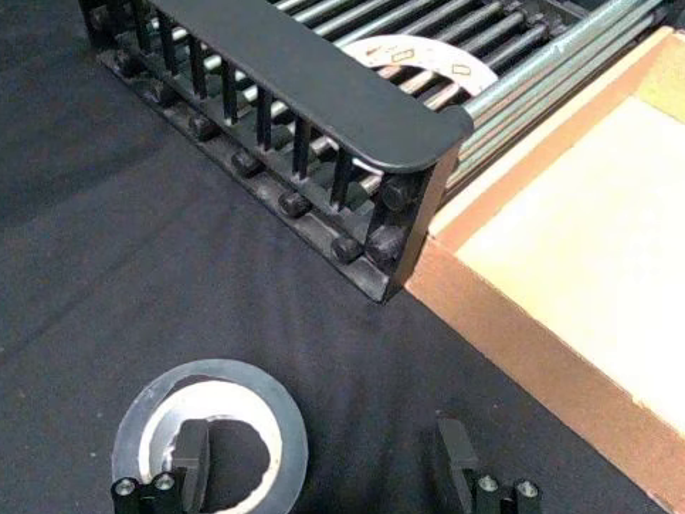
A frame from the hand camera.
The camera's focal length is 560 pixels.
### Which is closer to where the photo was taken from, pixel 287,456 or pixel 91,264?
pixel 287,456

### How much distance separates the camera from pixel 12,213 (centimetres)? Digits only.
23.6

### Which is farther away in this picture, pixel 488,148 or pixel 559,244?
pixel 559,244

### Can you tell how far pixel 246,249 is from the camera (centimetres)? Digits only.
23.8

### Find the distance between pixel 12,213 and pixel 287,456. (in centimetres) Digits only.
16.8

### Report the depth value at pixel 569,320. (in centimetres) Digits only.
23.4

